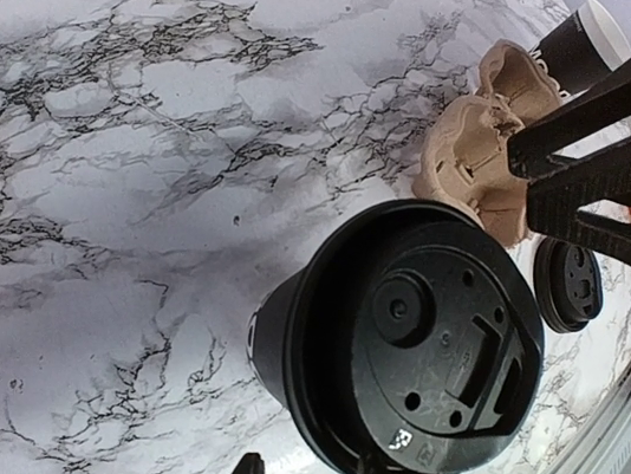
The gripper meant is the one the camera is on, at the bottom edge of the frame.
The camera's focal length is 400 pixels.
The distance separating the marble from the fingertips is 18.5 cm.
